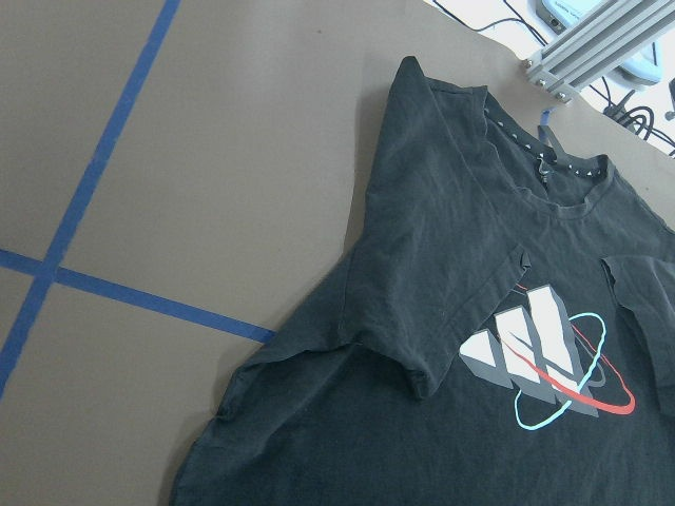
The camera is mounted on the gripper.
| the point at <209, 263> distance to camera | 339 mm |
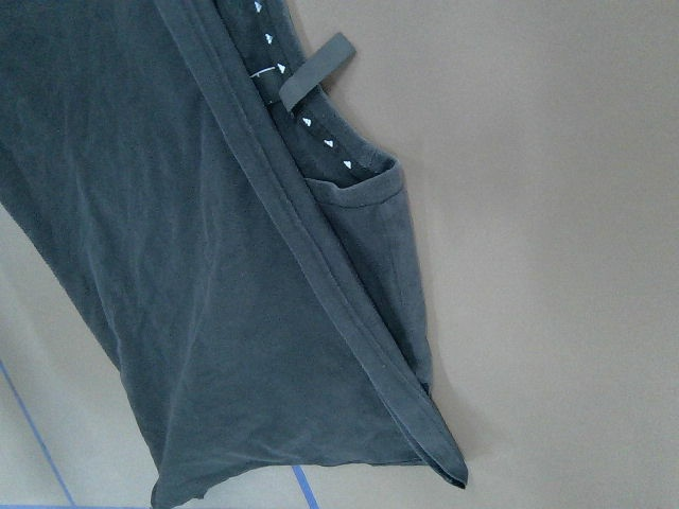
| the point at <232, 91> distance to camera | 321 mm |
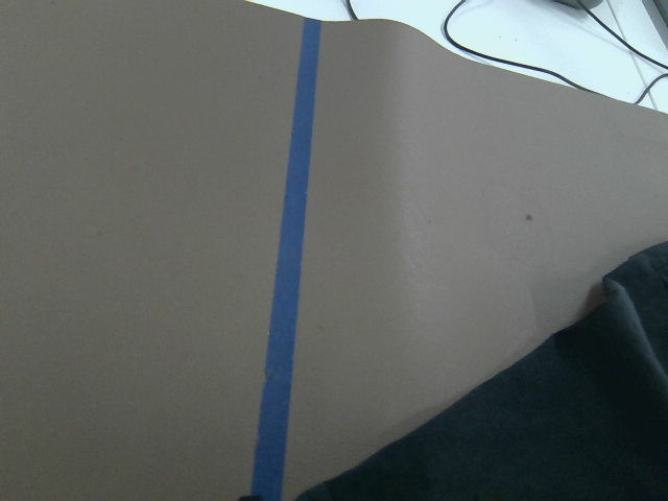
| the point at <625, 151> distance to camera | 300 mm |
